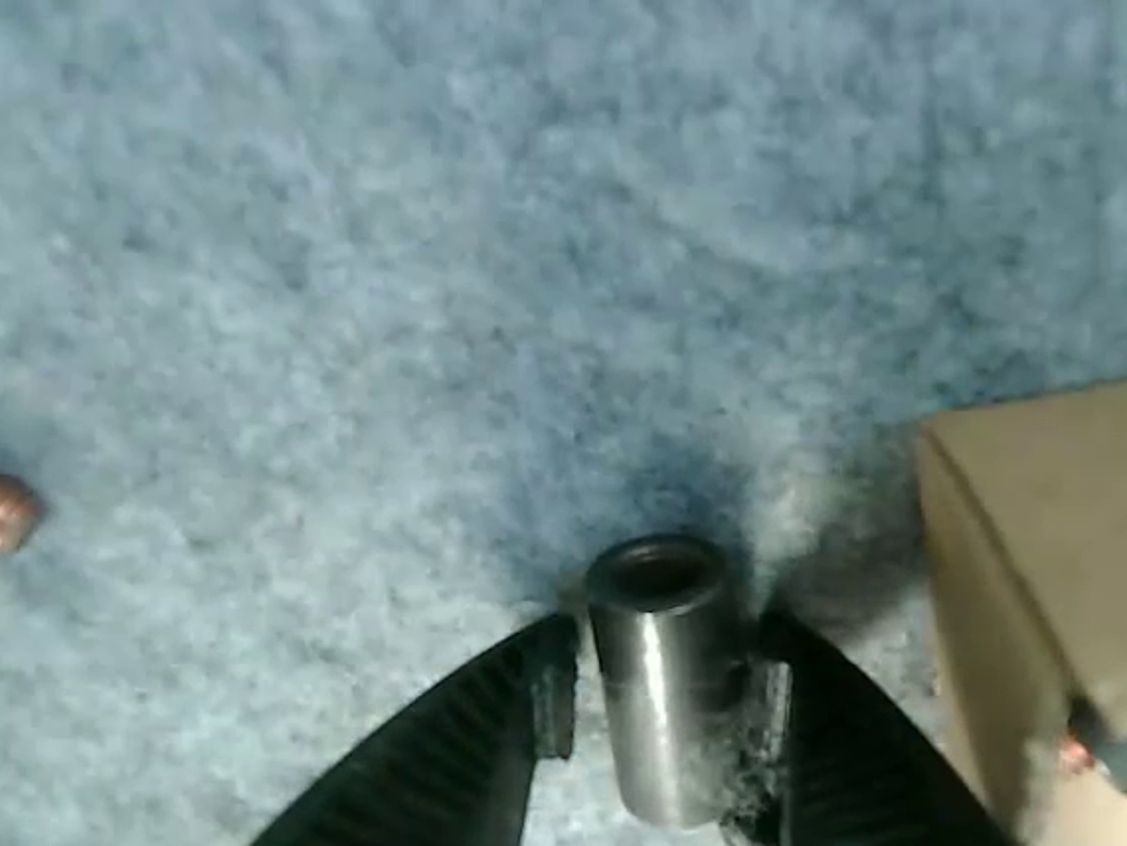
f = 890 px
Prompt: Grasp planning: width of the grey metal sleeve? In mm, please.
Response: 17 mm

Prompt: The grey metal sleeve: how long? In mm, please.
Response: 36 mm

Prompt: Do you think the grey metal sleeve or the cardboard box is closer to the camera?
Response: The cardboard box

